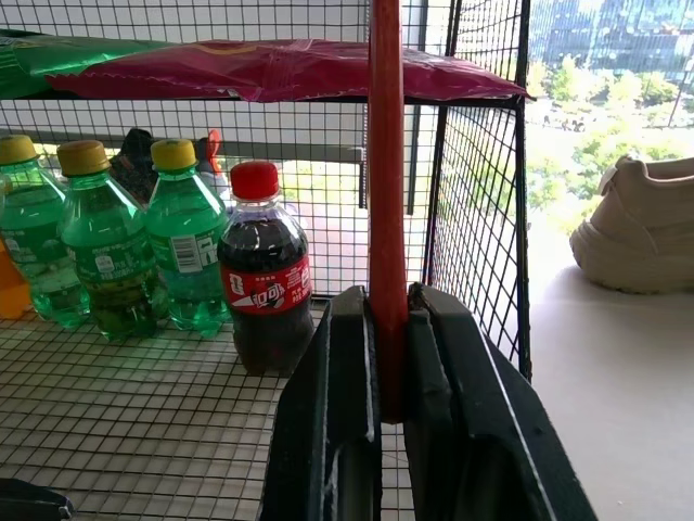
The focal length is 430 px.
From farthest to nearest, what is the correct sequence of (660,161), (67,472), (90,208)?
(660,161) → (90,208) → (67,472)

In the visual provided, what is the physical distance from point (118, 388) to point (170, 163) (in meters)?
0.166

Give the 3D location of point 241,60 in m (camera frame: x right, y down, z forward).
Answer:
(-0.038, -0.074, 0.159)

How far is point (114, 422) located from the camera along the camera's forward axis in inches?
11.04

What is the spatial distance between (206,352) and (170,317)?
4.2 centimetres

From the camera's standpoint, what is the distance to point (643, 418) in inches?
11.45

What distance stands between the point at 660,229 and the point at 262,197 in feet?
1.216

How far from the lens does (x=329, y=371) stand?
0.065m

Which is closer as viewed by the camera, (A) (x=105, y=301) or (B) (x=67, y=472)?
(B) (x=67, y=472)

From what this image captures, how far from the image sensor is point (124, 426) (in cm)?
27.8

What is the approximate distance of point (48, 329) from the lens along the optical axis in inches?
14.39

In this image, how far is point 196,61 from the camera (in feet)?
0.509

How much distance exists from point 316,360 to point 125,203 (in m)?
0.294

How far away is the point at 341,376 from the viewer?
6.4cm

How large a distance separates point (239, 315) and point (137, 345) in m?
0.125

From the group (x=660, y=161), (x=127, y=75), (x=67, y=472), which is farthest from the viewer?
(x=660, y=161)

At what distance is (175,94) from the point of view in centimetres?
14.5

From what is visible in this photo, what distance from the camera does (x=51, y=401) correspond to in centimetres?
29.7

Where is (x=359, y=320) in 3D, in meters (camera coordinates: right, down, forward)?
(0.003, 0.011, 0.076)

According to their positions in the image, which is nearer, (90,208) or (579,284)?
(90,208)

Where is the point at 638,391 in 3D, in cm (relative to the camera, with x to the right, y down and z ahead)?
(21.8, 9.8, 31.3)

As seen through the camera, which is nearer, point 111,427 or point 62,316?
point 111,427

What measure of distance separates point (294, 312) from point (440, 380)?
226mm
